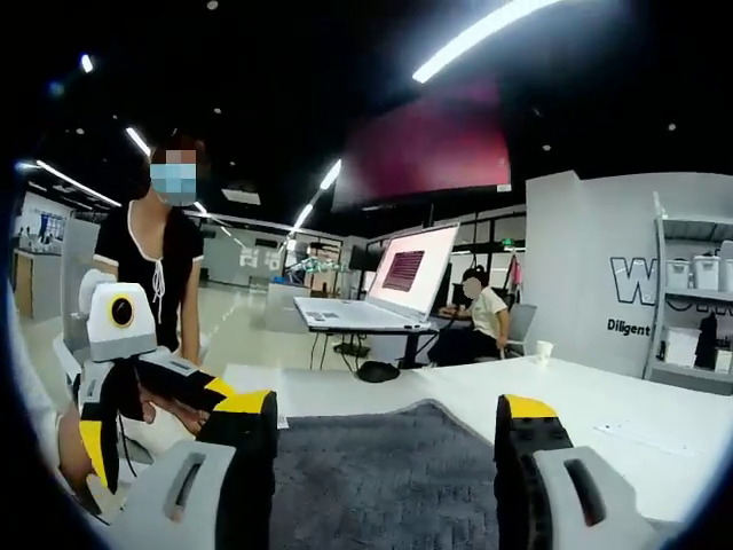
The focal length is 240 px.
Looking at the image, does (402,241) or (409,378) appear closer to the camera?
(409,378)

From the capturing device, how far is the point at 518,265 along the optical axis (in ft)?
7.969

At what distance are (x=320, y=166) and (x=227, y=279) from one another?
10.942 ft

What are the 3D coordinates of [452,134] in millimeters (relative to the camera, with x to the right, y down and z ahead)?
(175, -368, 484)

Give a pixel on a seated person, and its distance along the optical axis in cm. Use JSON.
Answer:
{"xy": [475, 309], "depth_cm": 215.9}

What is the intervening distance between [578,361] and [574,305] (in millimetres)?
601

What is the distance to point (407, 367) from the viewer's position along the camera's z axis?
2.219 ft

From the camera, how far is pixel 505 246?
3459 millimetres

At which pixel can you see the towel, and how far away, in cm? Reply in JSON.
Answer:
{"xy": [389, 476], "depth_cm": 19.4}

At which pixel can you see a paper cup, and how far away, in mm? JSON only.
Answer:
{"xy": [544, 350], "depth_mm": 736}

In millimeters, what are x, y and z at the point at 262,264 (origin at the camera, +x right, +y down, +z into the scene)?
(-2627, -496, 4931)

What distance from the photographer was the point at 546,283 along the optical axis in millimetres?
2227

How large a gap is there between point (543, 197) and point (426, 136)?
2603mm

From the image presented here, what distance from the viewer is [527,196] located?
96.80 inches

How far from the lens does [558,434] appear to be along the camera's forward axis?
0.058 m

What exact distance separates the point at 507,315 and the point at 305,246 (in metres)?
4.491

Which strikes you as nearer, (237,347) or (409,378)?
(409,378)

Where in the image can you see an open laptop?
(367, 304)

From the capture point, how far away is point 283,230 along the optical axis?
16.734 ft

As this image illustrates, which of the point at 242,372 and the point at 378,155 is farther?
the point at 378,155

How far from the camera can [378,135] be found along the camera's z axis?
675 millimetres
